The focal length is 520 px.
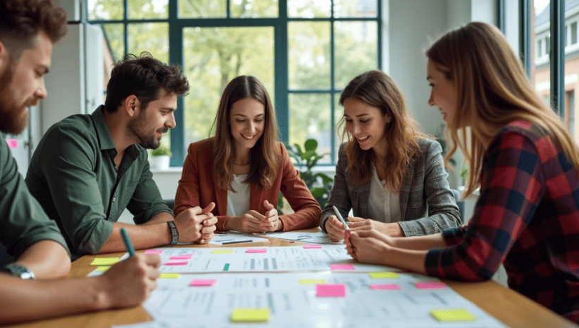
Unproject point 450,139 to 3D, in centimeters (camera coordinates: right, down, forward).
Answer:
(52, -8, 169)

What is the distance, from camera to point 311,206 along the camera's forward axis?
2.39 m

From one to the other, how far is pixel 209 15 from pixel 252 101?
345 centimetres

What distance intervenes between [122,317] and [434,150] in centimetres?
161

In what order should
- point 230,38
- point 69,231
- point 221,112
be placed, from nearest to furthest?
1. point 69,231
2. point 221,112
3. point 230,38

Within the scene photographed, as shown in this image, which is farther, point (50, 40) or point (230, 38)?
point (230, 38)

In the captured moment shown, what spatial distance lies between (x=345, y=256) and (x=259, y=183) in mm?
1004

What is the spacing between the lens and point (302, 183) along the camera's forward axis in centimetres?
254

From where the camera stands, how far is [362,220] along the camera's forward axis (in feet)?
5.94

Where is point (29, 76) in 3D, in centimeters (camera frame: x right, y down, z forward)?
(-59, -20, 114)

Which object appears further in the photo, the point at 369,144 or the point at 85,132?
the point at 369,144

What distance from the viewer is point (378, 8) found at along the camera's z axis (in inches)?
224

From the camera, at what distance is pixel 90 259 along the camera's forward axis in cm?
148

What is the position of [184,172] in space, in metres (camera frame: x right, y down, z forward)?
(-0.50, 0.04, 2.43)

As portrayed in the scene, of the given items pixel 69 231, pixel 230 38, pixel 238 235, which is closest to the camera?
pixel 69 231

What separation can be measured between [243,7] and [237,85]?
3.34m

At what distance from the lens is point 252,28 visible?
5.60m

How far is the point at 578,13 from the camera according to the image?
10.8 feet

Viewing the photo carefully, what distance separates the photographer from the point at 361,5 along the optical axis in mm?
5687

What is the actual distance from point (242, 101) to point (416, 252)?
4.63 ft

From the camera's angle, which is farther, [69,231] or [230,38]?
[230,38]

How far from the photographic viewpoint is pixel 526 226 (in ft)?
4.04

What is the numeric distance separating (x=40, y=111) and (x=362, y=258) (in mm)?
4744
